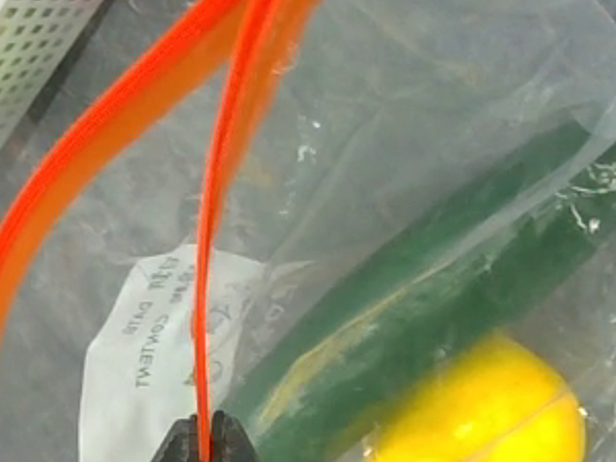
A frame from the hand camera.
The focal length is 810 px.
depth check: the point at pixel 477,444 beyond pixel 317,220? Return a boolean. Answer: False
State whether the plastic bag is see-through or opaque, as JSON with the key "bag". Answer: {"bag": "see-through"}
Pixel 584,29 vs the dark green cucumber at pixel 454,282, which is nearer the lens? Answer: The dark green cucumber at pixel 454,282
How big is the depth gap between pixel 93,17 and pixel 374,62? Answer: Around 4.0 inches
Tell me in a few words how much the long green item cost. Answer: Can't tell from the photo.
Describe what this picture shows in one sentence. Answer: A close-up of a clear plastic bag with an orange edge and a white printed label area, with a long dark green item like a cucumber and a rounded yellow item seen through the plastic.
